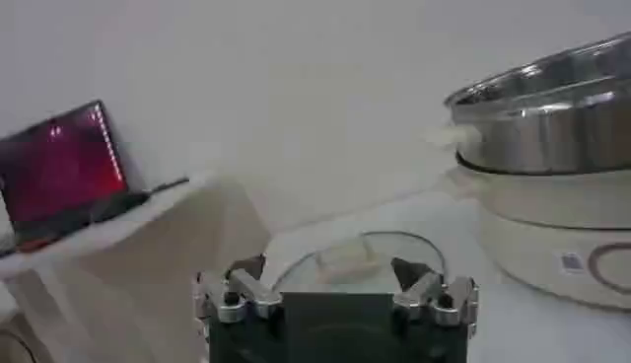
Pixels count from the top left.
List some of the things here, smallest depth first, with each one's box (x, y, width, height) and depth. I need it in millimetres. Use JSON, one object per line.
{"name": "stainless steel steamer pot", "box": [445, 33, 186, 143], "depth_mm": 251}
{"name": "white electric cooker", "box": [446, 34, 185, 275], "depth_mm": 275}
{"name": "glass pot lid", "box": [273, 231, 173, 62], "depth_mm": 489}
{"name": "black laptop", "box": [0, 101, 148, 149], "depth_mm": 862}

